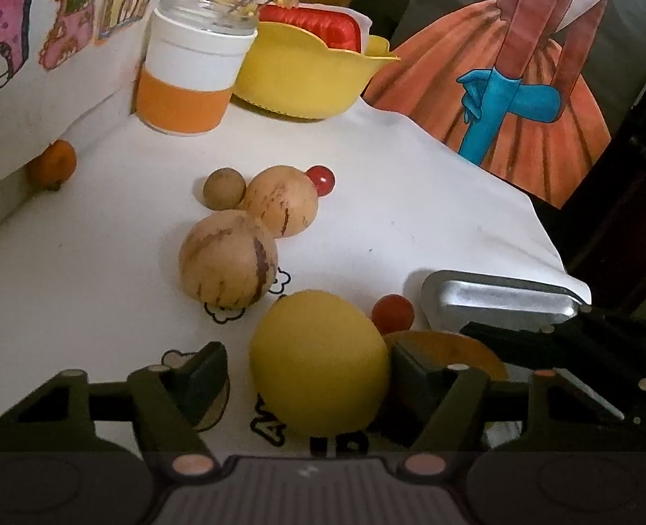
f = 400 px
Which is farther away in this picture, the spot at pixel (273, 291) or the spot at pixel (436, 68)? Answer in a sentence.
Between the spot at pixel (273, 291) and the spot at pixel (436, 68), the more distant from the lens is the spot at pixel (436, 68).
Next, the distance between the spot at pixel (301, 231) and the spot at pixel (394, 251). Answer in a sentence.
Taking depth into account, the spot at pixel (301, 231) and the spot at pixel (394, 251) are 7.8 centimetres apart.
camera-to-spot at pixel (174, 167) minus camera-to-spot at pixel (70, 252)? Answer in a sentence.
Along the depth axis, the spot at pixel (174, 167) lies beyond the spot at pixel (70, 252) by 8.5 centimetres.
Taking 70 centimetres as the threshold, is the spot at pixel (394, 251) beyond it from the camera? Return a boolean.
false
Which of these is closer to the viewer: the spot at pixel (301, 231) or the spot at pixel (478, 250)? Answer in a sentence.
Weighing the spot at pixel (301, 231) against the spot at pixel (478, 250) for camera distance, the nearer is the spot at pixel (301, 231).
